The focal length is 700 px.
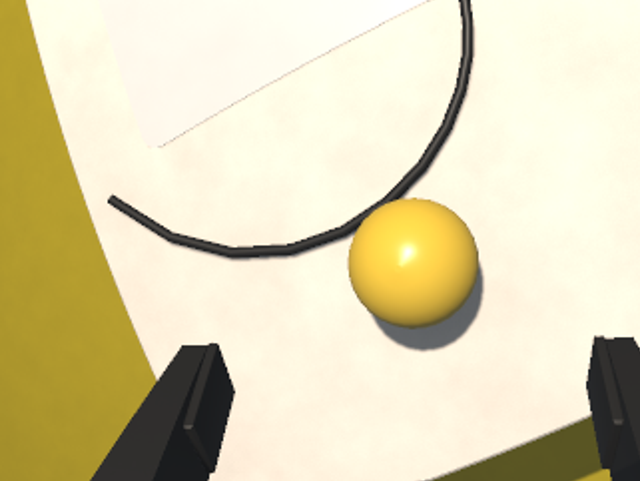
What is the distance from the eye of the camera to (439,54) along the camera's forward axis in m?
0.38

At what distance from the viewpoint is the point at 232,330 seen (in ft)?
1.40

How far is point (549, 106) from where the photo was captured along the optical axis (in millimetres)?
356

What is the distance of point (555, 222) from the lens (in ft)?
1.17

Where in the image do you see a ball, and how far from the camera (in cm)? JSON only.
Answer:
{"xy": [413, 264], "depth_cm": 31.8}

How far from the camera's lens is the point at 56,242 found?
4.163 ft
